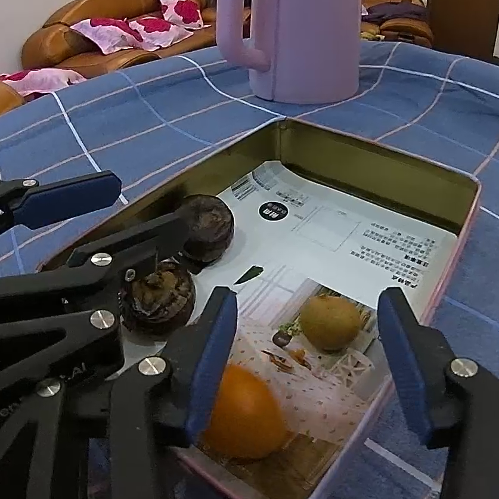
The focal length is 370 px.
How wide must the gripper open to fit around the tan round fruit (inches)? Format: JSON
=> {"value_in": 1.1}
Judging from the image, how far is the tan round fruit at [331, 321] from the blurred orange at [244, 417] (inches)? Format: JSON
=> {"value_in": 2.3}
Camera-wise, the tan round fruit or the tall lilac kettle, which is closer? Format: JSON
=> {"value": "tan round fruit"}
